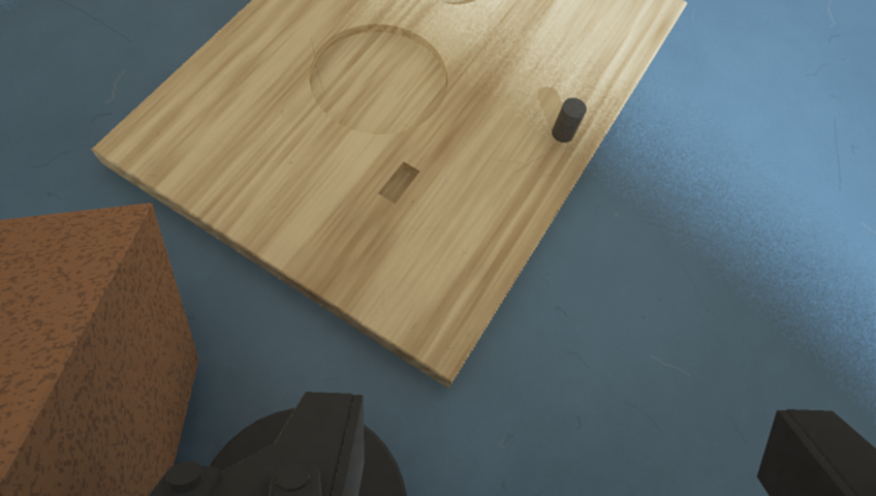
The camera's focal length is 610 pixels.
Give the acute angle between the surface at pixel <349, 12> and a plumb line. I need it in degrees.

90°

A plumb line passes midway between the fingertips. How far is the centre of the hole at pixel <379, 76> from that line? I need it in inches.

5 in

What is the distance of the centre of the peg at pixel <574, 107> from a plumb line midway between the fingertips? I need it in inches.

4 in

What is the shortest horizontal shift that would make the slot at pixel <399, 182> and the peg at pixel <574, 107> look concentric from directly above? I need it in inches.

2 in

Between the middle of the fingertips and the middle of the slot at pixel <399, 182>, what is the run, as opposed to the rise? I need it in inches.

3 in

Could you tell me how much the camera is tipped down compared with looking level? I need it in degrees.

66°

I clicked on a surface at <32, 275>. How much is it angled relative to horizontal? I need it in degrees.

38°

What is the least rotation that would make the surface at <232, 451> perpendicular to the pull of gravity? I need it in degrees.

1°

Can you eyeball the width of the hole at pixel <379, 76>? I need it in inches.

2 in

